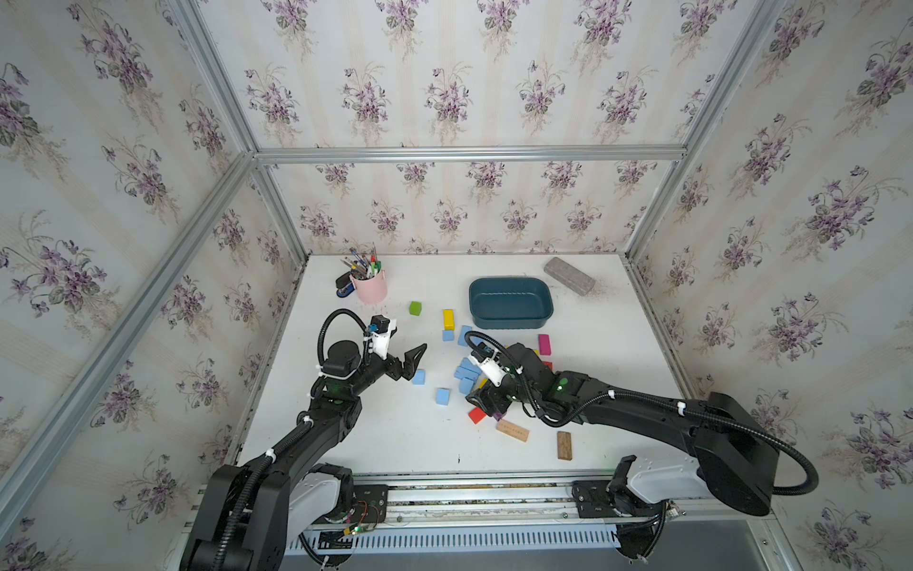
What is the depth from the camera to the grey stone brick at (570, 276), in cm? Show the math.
Real span: about 16.5 cm
Edge pixels: (548, 262), (592, 289)
Apparent span = sqrt((592 - 548)^2 + (289 - 262)^2) = 52 px
Focal length: about 350 px
Distance = focal length * real span / apparent span = 350 * 16.5 / 52 = 111.1 cm
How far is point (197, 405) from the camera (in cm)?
77.1
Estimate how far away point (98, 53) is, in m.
0.561
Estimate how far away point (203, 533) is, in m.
0.402
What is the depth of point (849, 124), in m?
0.606
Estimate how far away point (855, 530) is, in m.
0.596
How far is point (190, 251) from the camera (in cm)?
69.8
